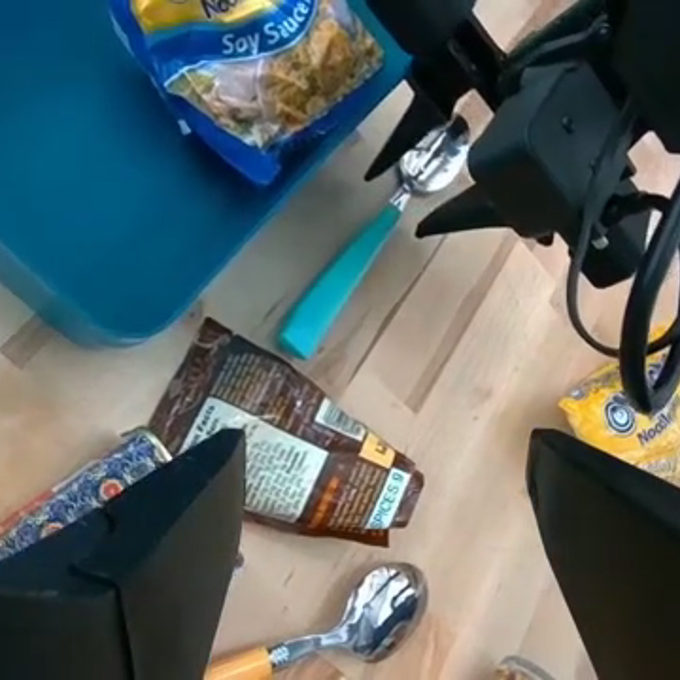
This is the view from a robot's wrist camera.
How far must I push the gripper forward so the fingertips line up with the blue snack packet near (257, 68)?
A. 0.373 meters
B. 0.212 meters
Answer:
B
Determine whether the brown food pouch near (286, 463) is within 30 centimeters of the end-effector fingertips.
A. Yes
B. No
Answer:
A
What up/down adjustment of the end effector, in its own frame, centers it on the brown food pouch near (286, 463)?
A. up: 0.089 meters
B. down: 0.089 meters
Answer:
B
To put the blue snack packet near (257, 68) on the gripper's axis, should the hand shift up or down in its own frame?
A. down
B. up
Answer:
B
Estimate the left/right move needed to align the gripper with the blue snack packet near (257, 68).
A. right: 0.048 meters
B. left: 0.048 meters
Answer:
B
